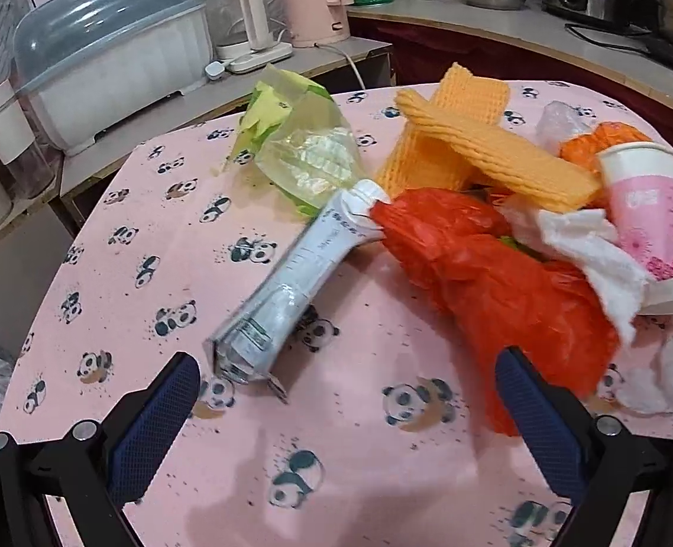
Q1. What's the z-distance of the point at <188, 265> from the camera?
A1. 26.3 cm

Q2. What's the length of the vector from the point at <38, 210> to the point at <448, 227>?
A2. 62.7 cm

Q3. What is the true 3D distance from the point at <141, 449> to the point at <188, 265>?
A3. 20.8 cm

